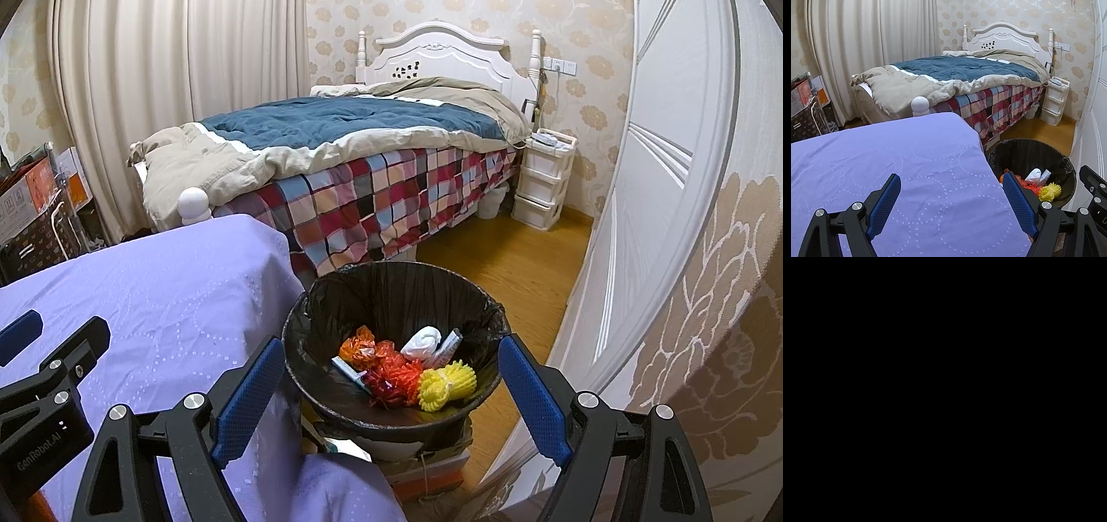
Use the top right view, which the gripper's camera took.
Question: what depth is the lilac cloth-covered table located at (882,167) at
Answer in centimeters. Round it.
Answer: Roughly 27 cm

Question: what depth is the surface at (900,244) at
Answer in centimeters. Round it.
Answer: Roughly 14 cm

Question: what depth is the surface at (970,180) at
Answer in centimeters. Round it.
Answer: Roughly 23 cm

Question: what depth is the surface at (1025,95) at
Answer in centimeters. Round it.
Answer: Roughly 116 cm

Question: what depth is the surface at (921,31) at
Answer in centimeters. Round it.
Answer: Roughly 195 cm

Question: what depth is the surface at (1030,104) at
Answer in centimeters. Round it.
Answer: Roughly 130 cm

